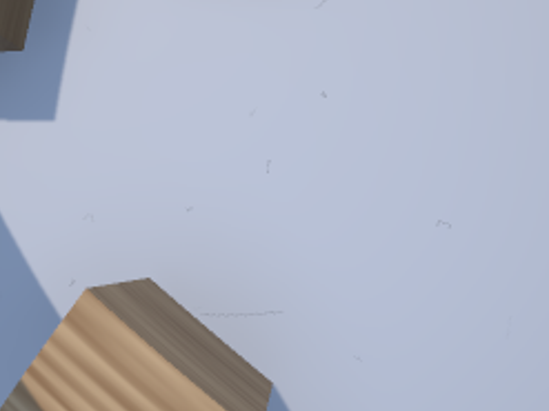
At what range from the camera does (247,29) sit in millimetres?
162

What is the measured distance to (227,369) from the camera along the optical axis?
132 mm

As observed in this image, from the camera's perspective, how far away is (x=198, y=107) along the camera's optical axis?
16.1 cm

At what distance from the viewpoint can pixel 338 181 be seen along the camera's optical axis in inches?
6.16

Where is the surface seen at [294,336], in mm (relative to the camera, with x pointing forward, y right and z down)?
(153, 6, 38)

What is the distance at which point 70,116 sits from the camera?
0.163 m

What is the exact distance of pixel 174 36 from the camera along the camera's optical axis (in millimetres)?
163

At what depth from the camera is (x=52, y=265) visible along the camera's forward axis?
0.159m

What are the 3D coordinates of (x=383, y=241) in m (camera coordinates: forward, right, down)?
(0.154, 0.031, 0.010)

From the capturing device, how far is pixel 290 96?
0.159 metres

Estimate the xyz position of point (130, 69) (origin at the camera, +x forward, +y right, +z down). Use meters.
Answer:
(0.163, -0.045, -0.043)

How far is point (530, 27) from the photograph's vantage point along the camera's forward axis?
15.7 cm
